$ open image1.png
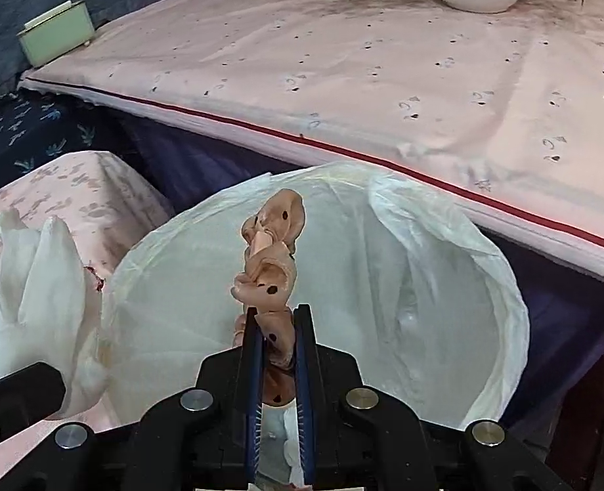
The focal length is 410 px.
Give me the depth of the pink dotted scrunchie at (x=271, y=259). 4.6 inches.
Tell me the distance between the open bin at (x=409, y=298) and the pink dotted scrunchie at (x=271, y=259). 9.0 inches.
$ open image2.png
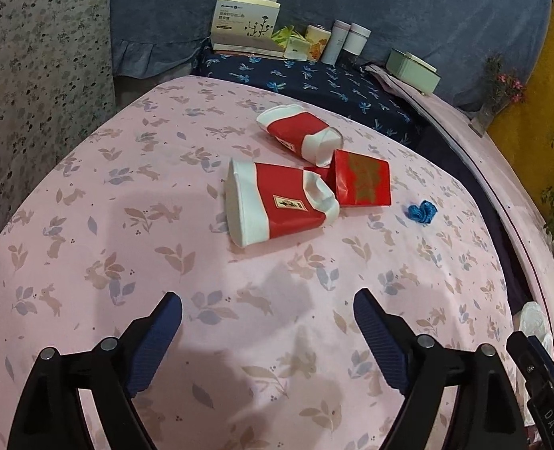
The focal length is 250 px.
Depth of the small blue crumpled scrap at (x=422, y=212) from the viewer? 11.1 inches.
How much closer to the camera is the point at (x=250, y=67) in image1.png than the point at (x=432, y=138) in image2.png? 9.9 inches.
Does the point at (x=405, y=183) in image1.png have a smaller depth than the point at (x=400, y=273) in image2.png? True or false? False.
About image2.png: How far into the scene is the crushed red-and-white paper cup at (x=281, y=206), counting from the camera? 7.5 inches.
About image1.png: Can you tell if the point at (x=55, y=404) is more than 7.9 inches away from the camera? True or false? False.
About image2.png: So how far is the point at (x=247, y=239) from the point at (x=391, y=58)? 39.4 inches.
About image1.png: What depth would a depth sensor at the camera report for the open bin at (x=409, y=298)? 12.6 inches.
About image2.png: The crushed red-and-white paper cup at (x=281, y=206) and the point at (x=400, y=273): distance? 5.7 inches.
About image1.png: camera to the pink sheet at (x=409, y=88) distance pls 13.8 inches.
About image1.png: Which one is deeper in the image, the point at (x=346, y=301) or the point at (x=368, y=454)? The point at (x=346, y=301).
